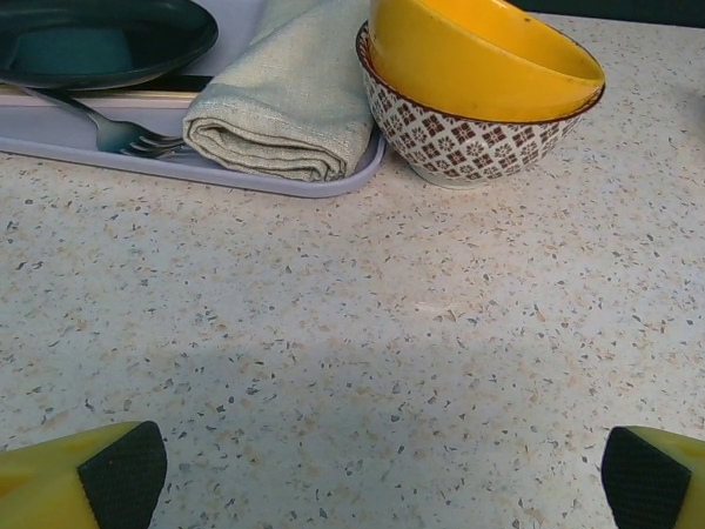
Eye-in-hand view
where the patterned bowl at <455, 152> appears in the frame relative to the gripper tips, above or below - Above.
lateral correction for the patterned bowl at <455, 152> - Right.
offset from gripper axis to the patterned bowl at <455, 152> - 3.0 cm to the right and 3.3 cm up.
